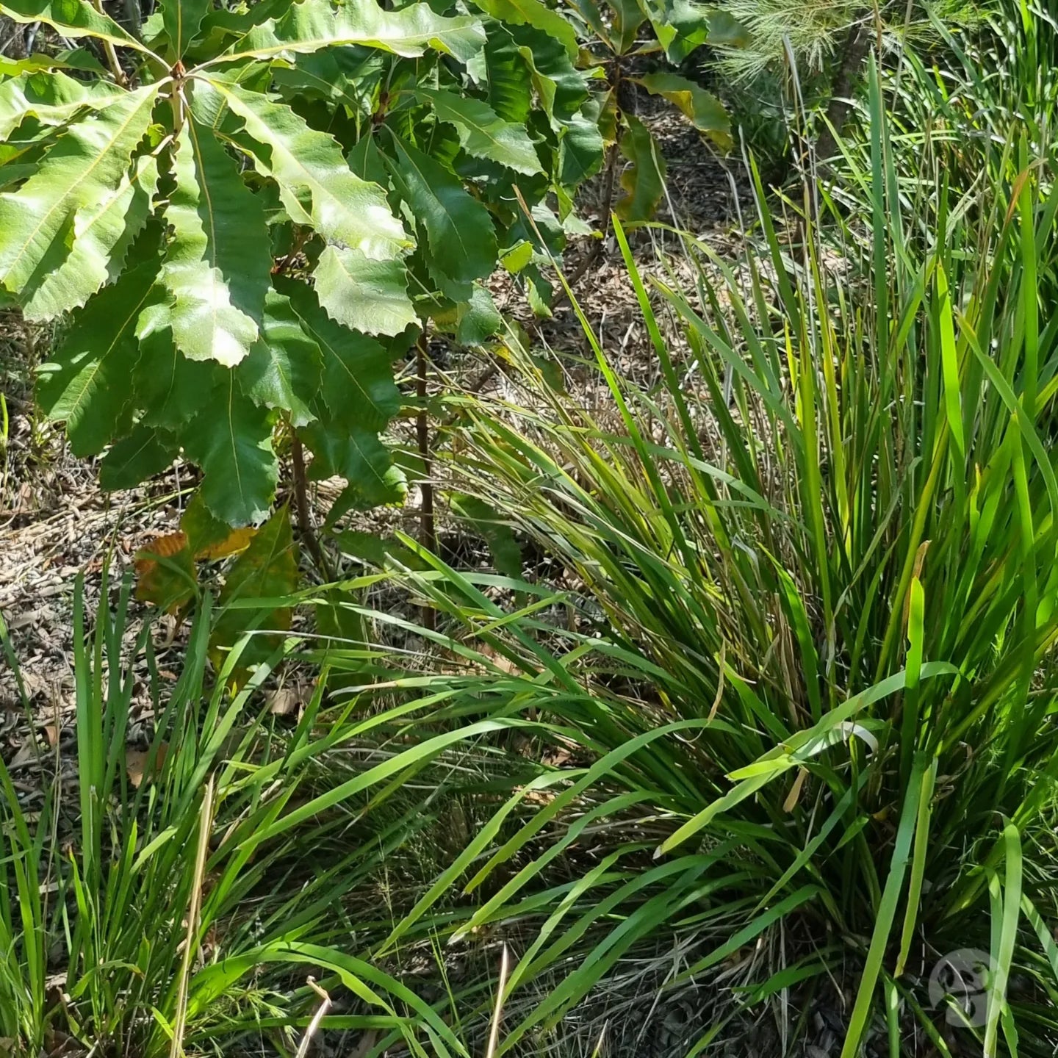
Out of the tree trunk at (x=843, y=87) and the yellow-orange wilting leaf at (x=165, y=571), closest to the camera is the yellow-orange wilting leaf.
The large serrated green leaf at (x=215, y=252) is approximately 0.07 meters in width.
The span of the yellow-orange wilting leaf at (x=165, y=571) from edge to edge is 0.05 meters.
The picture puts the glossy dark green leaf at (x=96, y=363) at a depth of 1.24 meters.
